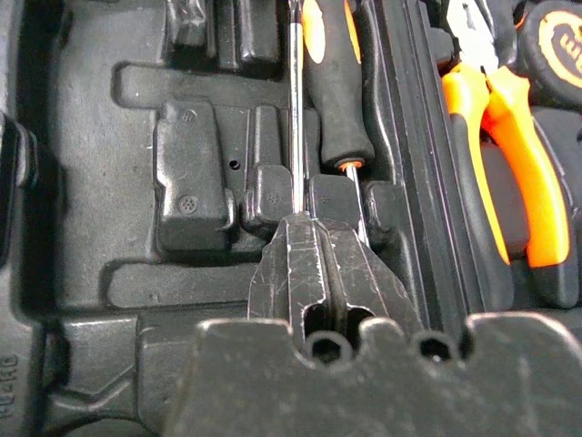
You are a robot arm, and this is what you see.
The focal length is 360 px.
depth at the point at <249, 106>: 14.3 centimetres
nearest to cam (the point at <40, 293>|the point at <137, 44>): the point at <40, 293>
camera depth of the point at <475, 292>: 12.4 centimetres
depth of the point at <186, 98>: 11.6 centimetres
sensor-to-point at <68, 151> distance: 11.8 centimetres
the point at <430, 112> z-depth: 13.8 centimetres
